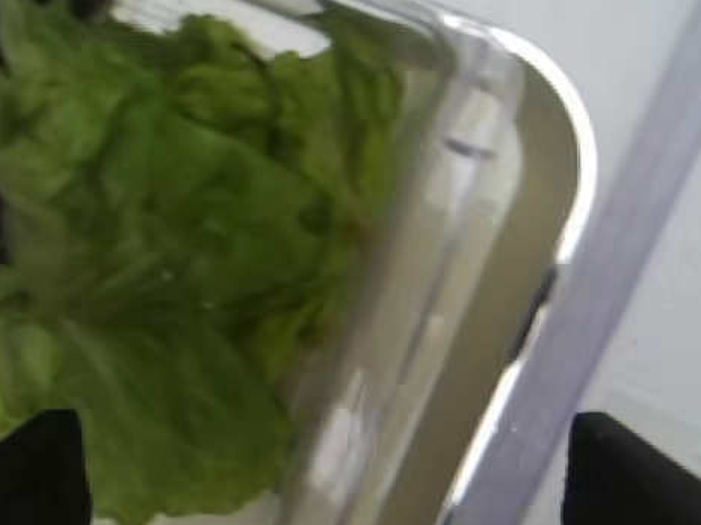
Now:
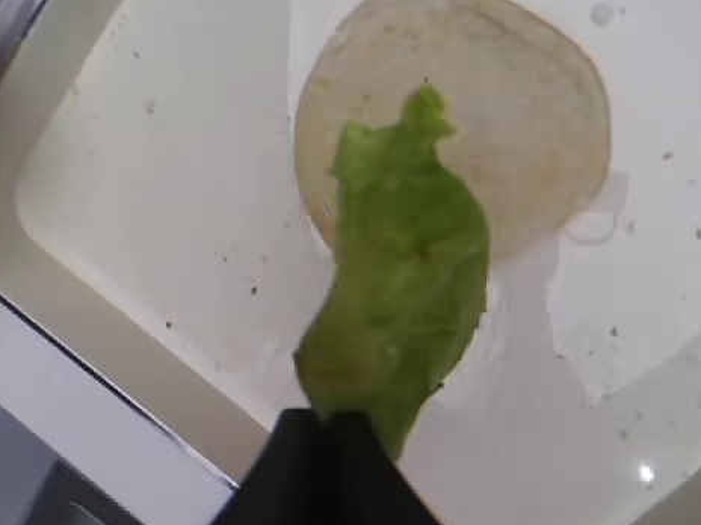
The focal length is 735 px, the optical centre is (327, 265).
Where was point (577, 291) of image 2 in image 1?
out of view
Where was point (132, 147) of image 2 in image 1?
out of view
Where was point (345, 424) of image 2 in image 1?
on the gripper
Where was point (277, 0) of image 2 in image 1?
out of view
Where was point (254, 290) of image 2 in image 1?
out of view
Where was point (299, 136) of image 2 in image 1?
out of view
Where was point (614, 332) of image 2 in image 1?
out of view
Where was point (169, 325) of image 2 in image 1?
out of view
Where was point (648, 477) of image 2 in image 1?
out of view
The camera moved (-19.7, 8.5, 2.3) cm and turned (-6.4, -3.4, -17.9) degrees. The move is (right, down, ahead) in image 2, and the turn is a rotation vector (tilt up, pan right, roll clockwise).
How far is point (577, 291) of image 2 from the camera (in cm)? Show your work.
Same point in image 1: out of view, so can't triangulate
Depth by eye: about 22.8 cm
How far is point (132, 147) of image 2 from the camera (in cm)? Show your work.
Same point in image 1: out of view, so can't triangulate
Depth by eye: about 24.6 cm
